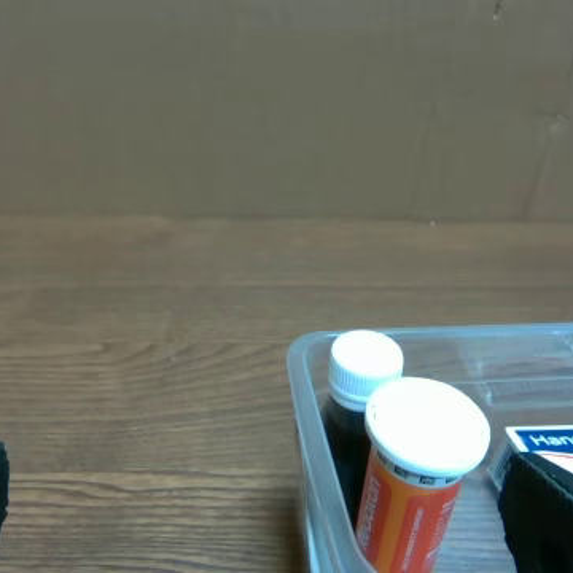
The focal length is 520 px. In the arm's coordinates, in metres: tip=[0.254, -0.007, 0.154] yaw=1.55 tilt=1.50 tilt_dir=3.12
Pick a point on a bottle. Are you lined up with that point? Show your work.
Bottle: pixel (366, 357)
Going straight down, the gripper lands: below the image
Gap right in the image: about 0.047 m
Gap up in the image: about 0.100 m
Image right, in the arm's axes = (cos(yaw), sin(yaw)) = (cos(1.55), sin(1.55)) = (0.021, 1.000)
Image up, in the arm's axes = (-sin(yaw), cos(yaw)) = (-1.000, 0.021)
Move = gap right * image right + gap up * image up = 0.047 * (0.021, 1.000) + 0.100 * (-1.000, 0.021) = (-0.099, 0.049) m
New position = tip + move = (0.254, -0.007) + (-0.099, 0.049) = (0.155, 0.042) m
Distance to move = sqrt((-0.099)^2 + 0.049^2) = 0.110 m
Lined up (within 0.02 m)? 0.110 >= 0.02, so no
